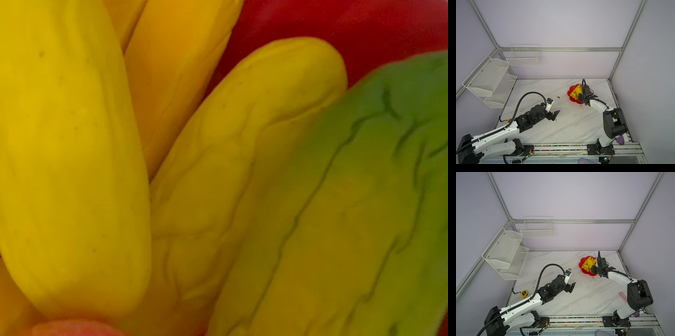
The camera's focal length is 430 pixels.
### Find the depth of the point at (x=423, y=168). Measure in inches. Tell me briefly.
Roughly 4.7 inches from the viewpoint.

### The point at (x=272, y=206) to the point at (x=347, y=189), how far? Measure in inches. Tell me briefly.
Best guess: 0.8 inches.

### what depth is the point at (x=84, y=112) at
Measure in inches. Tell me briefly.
4.4 inches, roughly.

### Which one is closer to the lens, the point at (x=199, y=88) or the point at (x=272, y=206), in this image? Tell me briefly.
The point at (x=272, y=206).

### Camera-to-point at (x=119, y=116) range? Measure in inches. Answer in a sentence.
The point at (x=119, y=116) sits about 4.7 inches away.

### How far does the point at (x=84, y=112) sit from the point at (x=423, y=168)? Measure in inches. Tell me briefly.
~3.2 inches

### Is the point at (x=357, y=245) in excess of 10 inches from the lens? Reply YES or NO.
NO

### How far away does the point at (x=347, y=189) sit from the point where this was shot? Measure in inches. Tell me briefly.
About 4.8 inches.

